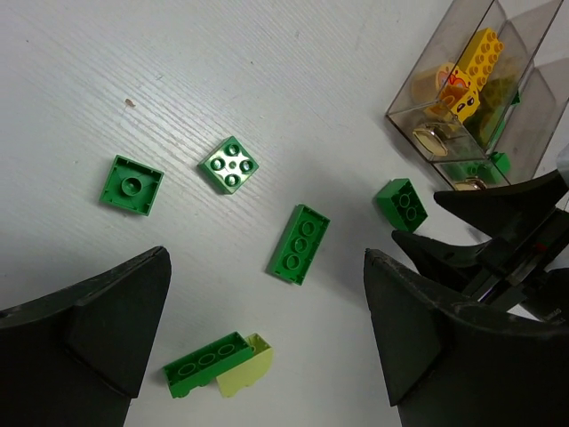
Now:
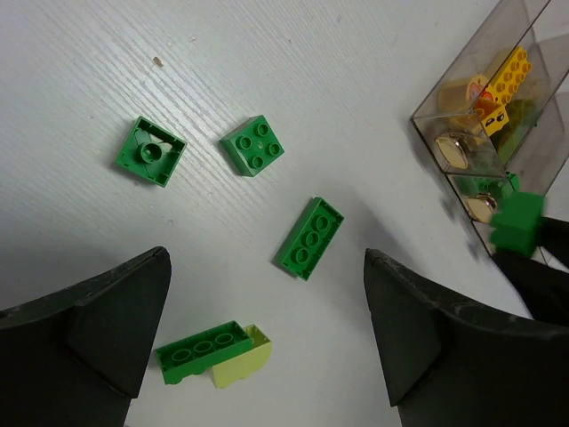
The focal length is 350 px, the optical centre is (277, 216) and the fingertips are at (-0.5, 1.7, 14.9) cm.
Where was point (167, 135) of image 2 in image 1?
[144, 168]
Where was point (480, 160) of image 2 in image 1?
[459, 145]
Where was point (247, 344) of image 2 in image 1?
[247, 352]
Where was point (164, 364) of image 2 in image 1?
[170, 379]
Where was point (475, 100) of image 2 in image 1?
[442, 89]
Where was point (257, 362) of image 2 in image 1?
[260, 368]
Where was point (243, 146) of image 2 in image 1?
[217, 167]
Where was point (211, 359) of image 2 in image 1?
[214, 370]
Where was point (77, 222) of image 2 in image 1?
[76, 258]
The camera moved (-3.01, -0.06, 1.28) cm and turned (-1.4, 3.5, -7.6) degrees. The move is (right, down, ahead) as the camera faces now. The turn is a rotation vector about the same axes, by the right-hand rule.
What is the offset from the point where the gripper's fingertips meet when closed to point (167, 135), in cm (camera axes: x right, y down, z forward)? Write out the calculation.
Match in image 1: (144, 168)
Lens distortion: small
With the camera's turn undone = (144, 168) rotated by (1.4, -3.5, 7.6) degrees = (127, 139)
Shift in x = 127 - 167 = -40 px
Pixels from centre = 127 - 277 = -150 px
Depth = (focal length × move right - pixels from centre × move ahead) / shift = (350 × (-3.01) - (-150) × 1.28) / (-40) = (-1053.5 - (-192)) / (-40) = -861.5 / (-40) = 21.5 cm
Right of the camera = (x - centre x) × depth / focal length = (167 - 277) × 21.5 / 350 = -6.8 cm
Down from the camera = (y - centre y) × depth / focal length = (135 - 216) × 21.5 / 350 = -5.0 cm
From the fingertips = (right, down, depth) - fingertips = (-6.8, -5.0, 21.5) - (-0.5, 1.7, 14.9) = (-6.3, -6.7, 6.6) cm
Between the fingers? no
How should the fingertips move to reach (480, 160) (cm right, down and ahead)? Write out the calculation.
Match in image 1: (459, 145)
Lens distortion: small
With the camera's turn undone = (459, 145) rotated by (1.4, -3.5, 7.6) degrees = (441, 161)
Shift in x = 441 - 480 = -39 px
Pixels from centre = 441 - 277 = 164 px
Depth = (focal length × move right - pixels from centre × move ahead) / shift = (350 × (-3.01) - 164 × 1.28) / (-39) = (-1053.5 - 209.92) / (-39) = -1263.42 / (-39) = 32.4 cm
Right of the camera ≈ 19.0 cm
Down from the camera ≈ -5.2 cm
From the fingertips = (right, down, depth) - fingertips = (19.0, -5.2, 32.4) - (-0.5, 1.7, 14.9) = (19.5, -6.9, 17.5) cm
Between the fingers? no
